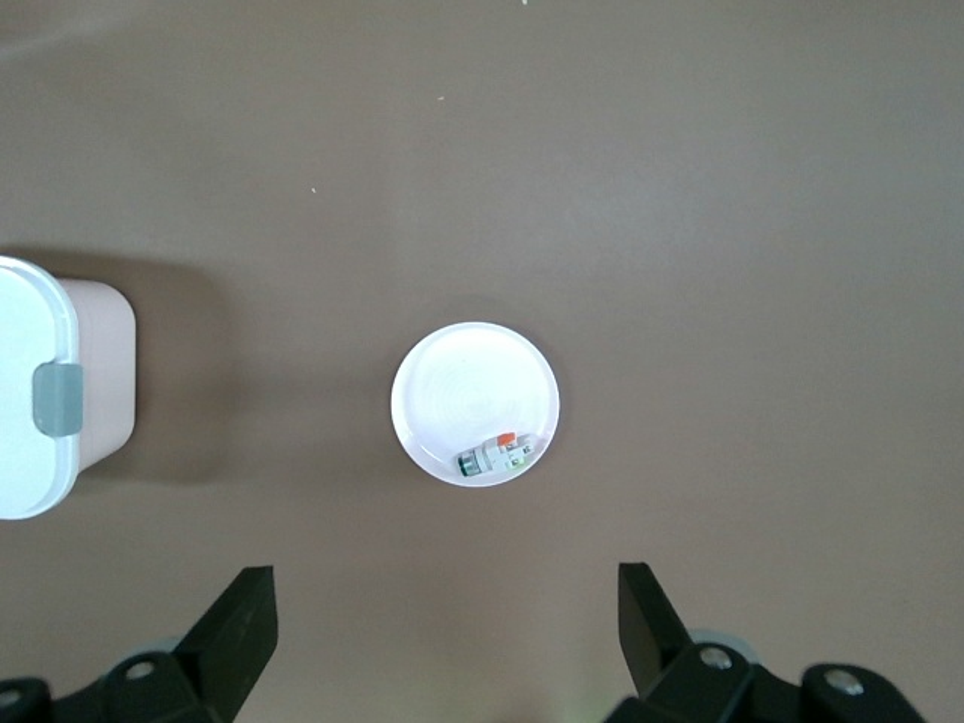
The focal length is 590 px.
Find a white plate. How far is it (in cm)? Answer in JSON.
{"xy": [473, 383], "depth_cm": 65.1}
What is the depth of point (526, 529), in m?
0.677
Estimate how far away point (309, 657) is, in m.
0.706
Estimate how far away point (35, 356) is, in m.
0.499
